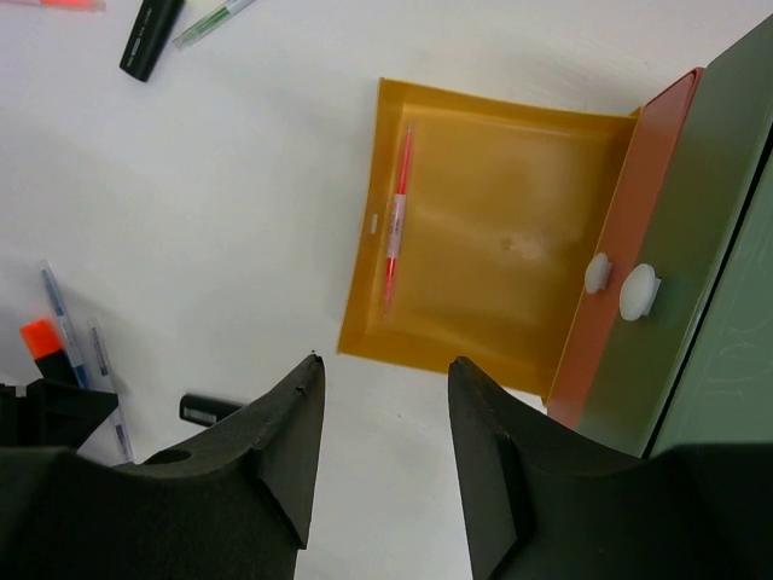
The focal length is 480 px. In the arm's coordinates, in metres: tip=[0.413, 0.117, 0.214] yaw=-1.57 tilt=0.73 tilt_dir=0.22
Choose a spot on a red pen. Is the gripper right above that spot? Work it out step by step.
Red pen: pixel (399, 204)
Spot straight below the gripper: (443, 283)
Gap right in the picture ~ -0.034 m
Gap up in the picture ~ 0.060 m
Picture right, in the arm's axes = (cos(yaw), sin(yaw)) = (cos(-1.57), sin(-1.57)) = (0.001, -1.000)
Picture up, in the arm's axes = (-sin(yaw), cos(yaw)) = (1.000, 0.001)
Move = gap right * picture right + gap up * picture up = -0.034 * (0.001, -1.000) + 0.060 * (1.000, 0.001) = (0.060, 0.034) m
Target = tip + move = (0.413, 0.117) + (0.060, 0.034) = (0.473, 0.151) m
Distance to move = sqrt(0.060**2 + 0.034**2) = 0.069 m
Lined up (within 0.02 m)? 0.069 >= 0.02, so no
